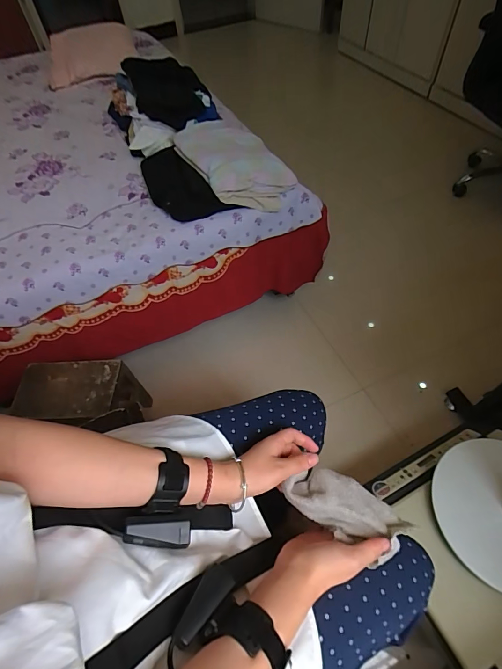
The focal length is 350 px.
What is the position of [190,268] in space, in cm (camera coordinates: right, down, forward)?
(-17.9, -19.6, 105.5)

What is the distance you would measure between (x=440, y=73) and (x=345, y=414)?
87.38 inches

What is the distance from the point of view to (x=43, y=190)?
1126 millimetres

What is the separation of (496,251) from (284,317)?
129.4 centimetres

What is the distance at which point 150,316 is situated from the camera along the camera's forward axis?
111.5 centimetres

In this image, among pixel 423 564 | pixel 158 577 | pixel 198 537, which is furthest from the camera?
pixel 423 564

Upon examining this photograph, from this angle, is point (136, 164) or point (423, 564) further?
point (136, 164)

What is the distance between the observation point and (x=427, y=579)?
469mm

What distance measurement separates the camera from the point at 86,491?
0.36 m

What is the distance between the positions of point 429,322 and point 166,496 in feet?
7.24

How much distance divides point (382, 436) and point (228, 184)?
2.916 feet

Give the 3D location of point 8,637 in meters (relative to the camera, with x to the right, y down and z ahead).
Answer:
(-0.144, 0.180, 0.209)

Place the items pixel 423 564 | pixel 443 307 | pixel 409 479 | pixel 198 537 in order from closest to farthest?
pixel 198 537
pixel 423 564
pixel 409 479
pixel 443 307

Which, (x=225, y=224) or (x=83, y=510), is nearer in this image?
(x=83, y=510)

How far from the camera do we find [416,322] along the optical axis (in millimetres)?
2278

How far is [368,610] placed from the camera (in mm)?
406

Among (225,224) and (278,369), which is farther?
(278,369)

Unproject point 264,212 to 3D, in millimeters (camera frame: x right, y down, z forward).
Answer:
(39, -357, 1031)

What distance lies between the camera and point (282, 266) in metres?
1.20

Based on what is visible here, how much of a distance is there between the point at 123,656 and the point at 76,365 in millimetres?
826

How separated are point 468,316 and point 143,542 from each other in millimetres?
2229

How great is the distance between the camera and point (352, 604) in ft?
1.32

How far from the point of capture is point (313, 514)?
0.45 meters
